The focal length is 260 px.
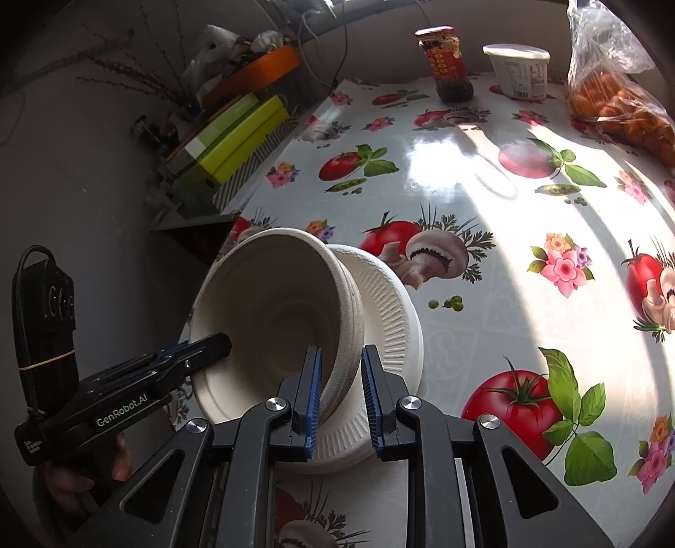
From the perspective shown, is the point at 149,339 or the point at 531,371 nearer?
the point at 531,371

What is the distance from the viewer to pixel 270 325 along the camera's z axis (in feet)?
0.63

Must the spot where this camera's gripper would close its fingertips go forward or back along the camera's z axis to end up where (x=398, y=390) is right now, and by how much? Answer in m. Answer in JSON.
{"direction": "back", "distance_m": 0.041}

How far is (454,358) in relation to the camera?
15.4cm

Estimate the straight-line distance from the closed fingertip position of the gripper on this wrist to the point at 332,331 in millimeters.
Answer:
36

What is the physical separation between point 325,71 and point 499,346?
0.75m

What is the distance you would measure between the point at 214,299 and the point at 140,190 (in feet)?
3.30

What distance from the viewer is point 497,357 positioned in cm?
13.9

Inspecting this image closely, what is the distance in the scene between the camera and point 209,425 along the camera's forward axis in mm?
65

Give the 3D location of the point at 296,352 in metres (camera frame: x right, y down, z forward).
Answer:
(-0.028, 0.046, 0.176)

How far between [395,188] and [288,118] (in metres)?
0.47

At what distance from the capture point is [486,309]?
158 mm

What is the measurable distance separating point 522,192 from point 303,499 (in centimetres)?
31.7

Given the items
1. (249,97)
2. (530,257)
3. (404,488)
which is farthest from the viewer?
(249,97)

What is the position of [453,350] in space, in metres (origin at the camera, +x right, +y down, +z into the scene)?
(0.077, 0.043, 0.157)

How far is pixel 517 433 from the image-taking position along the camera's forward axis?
4.27 inches

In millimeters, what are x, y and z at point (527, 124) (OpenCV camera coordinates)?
(254, -217, 224)

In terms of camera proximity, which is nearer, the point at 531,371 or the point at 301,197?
the point at 531,371

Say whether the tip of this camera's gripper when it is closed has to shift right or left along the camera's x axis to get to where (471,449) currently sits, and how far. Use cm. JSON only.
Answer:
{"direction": "right", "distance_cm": 4.1}

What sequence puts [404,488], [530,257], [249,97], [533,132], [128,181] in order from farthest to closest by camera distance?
[128,181], [249,97], [533,132], [530,257], [404,488]

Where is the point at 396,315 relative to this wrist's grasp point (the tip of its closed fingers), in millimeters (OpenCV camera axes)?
(37, -18, 32)

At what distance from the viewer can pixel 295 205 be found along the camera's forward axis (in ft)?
1.11

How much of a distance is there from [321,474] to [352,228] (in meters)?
0.23

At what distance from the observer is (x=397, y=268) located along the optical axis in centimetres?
21.1

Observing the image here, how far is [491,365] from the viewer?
0.14 meters

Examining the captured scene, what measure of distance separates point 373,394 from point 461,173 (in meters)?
0.24

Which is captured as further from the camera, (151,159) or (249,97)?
(151,159)
